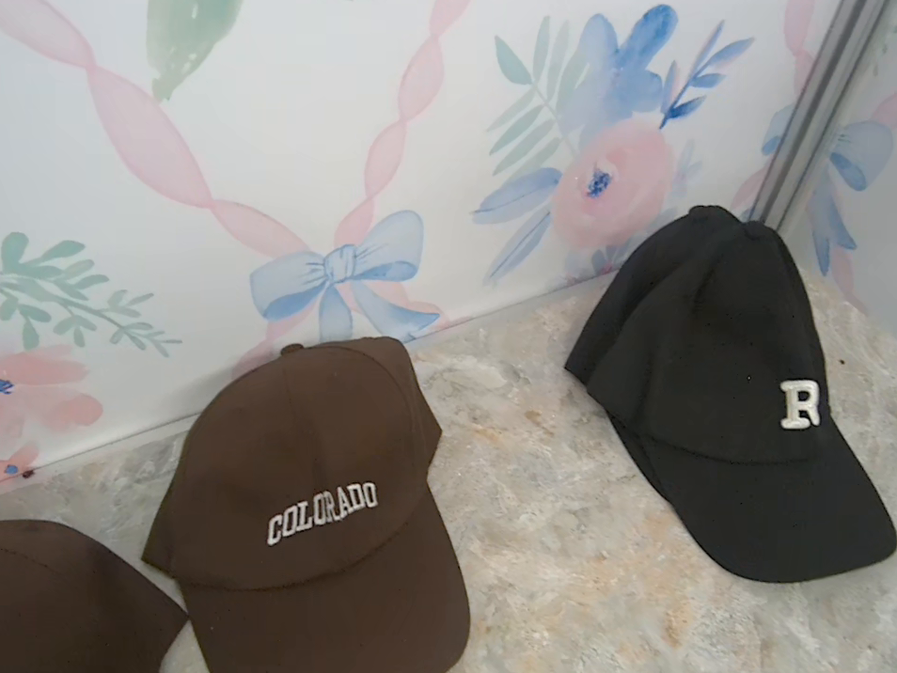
**Question:** Does dragging the brown cap at (298,534) rightward take it away from the middle of the image?
1) no
2) yes
**Answer:** 1)

**Question:** If I stand where the camera is, which way do I move my hand to go from the brown cap at (298,534) to the black cap at (699,361), left or right?
1) right
2) left
**Answer:** 1)

